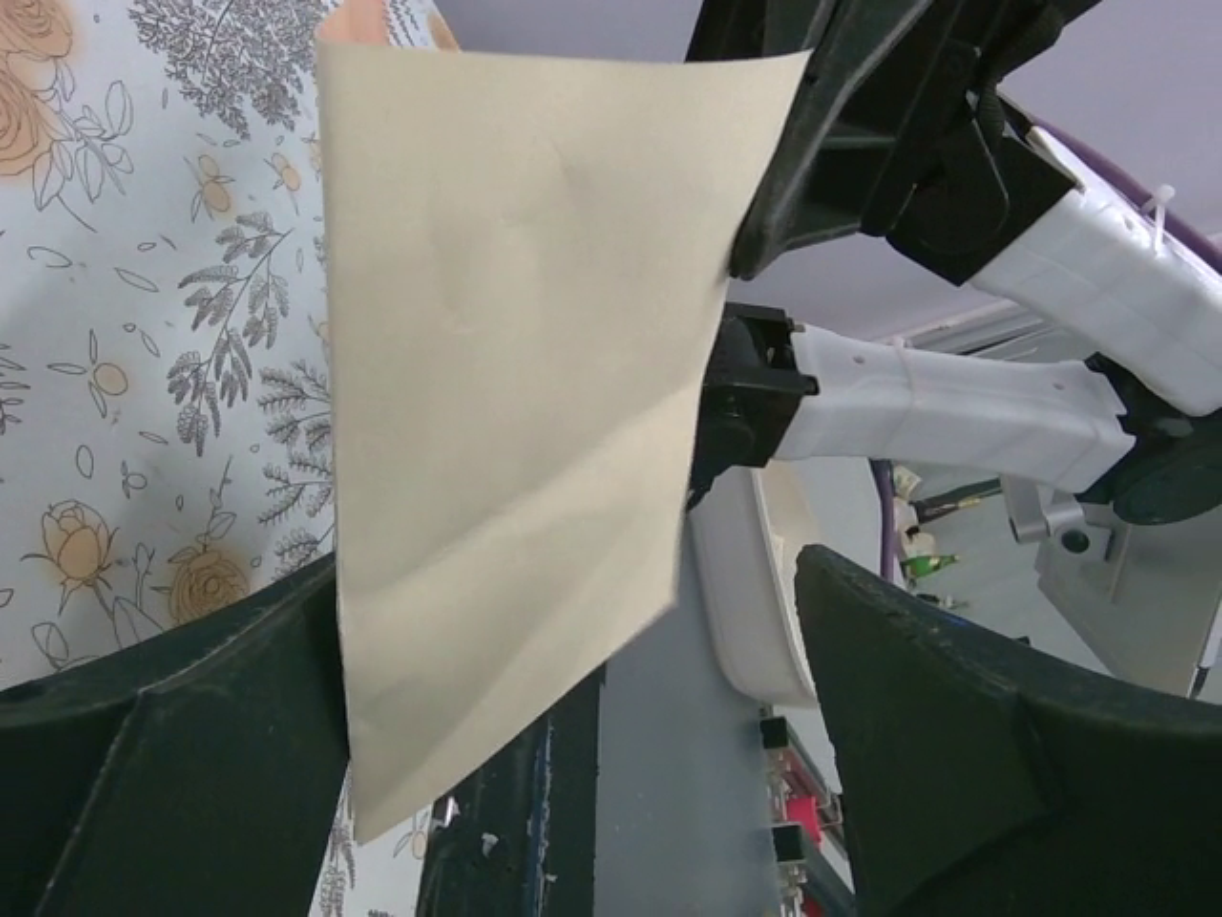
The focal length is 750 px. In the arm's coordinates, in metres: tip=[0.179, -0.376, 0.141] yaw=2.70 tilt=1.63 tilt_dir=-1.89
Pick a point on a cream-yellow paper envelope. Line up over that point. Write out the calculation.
Cream-yellow paper envelope: pixel (537, 211)
Where the gripper would land: (589, 555)
Gap right in the picture ~ -0.071 m
Gap up in the picture ~ -0.013 m, after correcting for the viewing angle (in raw pixels, the point is above the landing spot)
Picture right, in the arm's axes = (cos(yaw), sin(yaw)) = (cos(2.70), sin(2.70)) = (-0.904, 0.427)
Picture up, in the arm's axes = (-sin(yaw), cos(yaw)) = (-0.427, -0.904)
Move = gap right * picture right + gap up * picture up = -0.071 * (-0.904, 0.427) + (-0.013) * (-0.427, -0.904) = (0.070, -0.019) m
New position = tip + move = (0.179, -0.376) + (0.070, -0.019) = (0.249, -0.395) m
Length of the move = sqrt(0.070**2 + (-0.019)**2) = 0.073 m
Lined up before the move (within 0.02 m)? 0.073 >= 0.02, so no
